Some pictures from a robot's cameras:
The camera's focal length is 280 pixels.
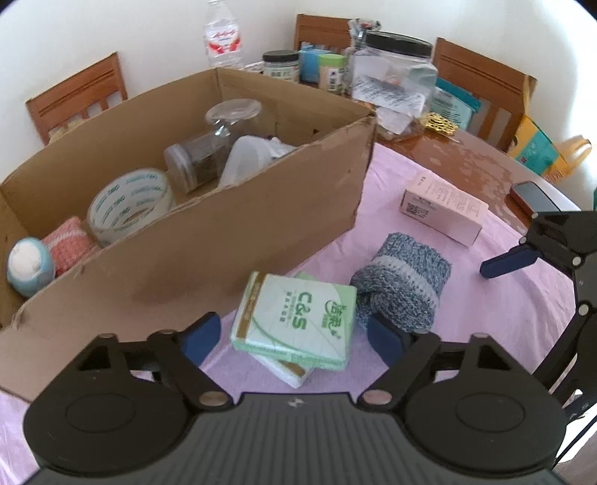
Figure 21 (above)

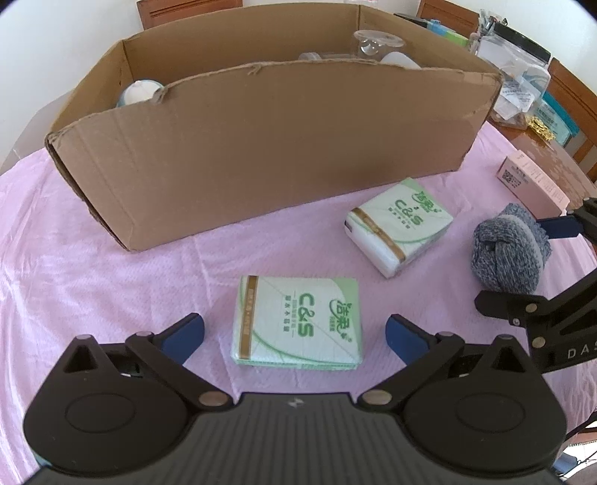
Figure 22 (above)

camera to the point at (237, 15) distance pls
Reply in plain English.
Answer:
In camera coordinates, the point at (237, 15) has a depth of 21.0 cm.
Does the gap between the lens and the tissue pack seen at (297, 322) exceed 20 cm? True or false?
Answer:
false
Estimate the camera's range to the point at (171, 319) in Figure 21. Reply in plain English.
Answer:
The depth of the point at (171, 319) in Figure 21 is 14.0 cm.
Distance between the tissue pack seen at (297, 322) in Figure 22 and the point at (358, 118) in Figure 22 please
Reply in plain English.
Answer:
Going straight from the tissue pack seen at (297, 322) in Figure 22 to the point at (358, 118) in Figure 22 covers 10.9 cm.
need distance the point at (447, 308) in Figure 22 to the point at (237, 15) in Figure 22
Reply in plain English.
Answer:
distance from the point at (447, 308) in Figure 22 to the point at (237, 15) in Figure 22 is roughly 33.0 cm
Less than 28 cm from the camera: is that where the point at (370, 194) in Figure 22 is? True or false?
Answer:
true
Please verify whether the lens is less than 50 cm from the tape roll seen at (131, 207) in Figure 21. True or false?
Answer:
true
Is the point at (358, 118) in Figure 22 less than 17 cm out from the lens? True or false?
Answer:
true
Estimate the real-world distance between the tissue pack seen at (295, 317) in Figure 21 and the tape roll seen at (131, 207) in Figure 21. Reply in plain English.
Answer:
Measured in 3D, the distance from the tissue pack seen at (295, 317) in Figure 21 to the tape roll seen at (131, 207) in Figure 21 is 21.1 cm.
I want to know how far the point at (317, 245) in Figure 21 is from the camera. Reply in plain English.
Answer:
The distance between the lens and the point at (317, 245) in Figure 21 is 21.0 cm.
